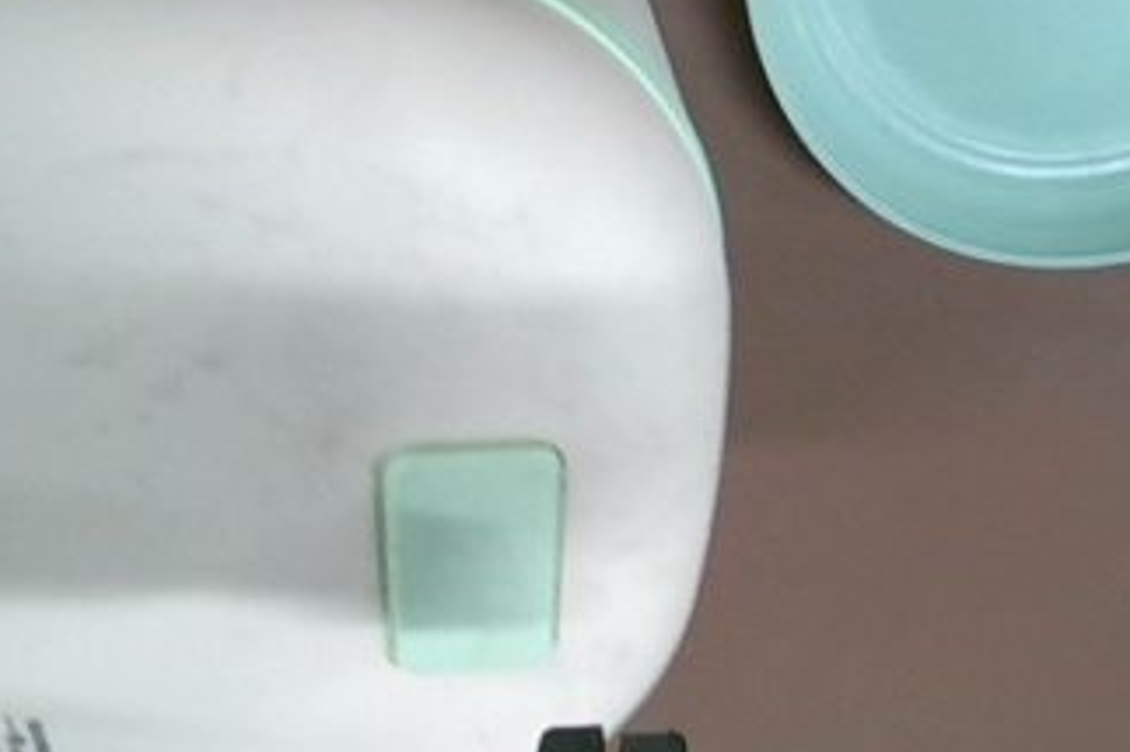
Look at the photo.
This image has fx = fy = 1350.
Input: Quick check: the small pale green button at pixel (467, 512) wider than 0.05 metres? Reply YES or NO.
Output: NO
